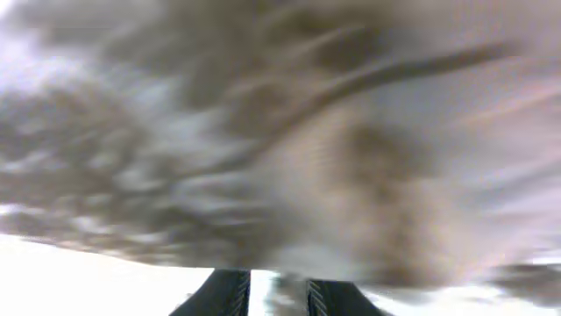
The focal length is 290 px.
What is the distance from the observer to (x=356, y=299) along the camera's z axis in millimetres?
60

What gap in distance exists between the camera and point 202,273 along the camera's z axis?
0.108 metres

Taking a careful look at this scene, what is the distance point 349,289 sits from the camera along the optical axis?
64 mm

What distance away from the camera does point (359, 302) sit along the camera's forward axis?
0.059 m
